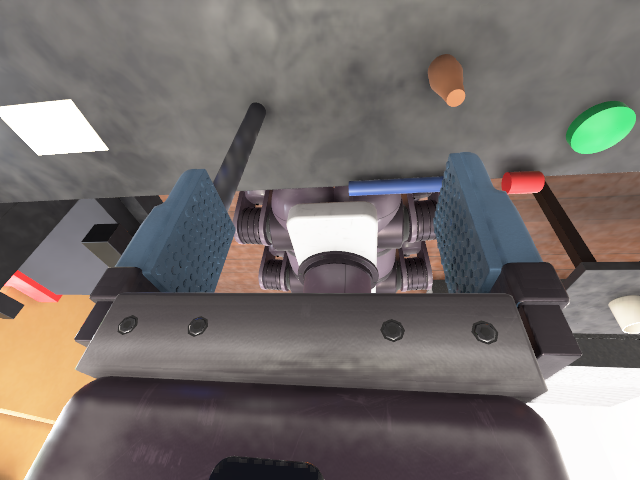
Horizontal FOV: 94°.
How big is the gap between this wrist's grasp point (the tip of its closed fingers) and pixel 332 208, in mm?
468

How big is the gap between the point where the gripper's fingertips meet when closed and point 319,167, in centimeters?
19.8

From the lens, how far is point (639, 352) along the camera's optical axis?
1429 millimetres

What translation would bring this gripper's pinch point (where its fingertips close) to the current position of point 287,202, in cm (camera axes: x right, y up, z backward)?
(-7.2, 6.1, -50.7)

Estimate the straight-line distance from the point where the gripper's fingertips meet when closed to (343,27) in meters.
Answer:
0.167

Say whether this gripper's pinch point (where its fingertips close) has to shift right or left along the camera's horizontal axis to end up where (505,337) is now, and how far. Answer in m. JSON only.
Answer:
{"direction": "right", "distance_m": 0.034}

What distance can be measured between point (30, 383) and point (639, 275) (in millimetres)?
2339

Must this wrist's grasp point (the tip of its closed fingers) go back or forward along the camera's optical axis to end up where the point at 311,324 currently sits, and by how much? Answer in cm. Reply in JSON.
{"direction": "back", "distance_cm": 6.5}

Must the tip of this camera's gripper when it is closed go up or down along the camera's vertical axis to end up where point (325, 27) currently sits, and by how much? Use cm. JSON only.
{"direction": "up", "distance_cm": 14.0}

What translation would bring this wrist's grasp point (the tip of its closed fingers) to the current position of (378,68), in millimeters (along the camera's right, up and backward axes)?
(45, 120, -111)

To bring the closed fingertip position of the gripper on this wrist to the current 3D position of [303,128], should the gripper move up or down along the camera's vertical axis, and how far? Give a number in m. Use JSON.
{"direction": "up", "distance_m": 0.088}

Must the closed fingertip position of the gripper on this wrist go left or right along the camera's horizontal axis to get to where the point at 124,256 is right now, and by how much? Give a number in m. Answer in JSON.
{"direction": "left", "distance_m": 0.064}

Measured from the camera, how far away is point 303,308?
6.7 centimetres

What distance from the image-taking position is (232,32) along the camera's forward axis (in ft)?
0.752

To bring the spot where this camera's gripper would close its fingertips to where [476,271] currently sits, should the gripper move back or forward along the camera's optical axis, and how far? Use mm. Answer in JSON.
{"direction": "back", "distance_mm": 47}

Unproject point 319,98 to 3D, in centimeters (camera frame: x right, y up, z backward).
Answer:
(0.0, 12.5, -26.3)

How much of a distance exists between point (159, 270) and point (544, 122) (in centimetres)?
32.3

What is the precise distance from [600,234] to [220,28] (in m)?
1.804

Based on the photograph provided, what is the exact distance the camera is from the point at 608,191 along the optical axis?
119.8 cm

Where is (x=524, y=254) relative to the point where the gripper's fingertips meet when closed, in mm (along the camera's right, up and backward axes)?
(50, -23, 54)
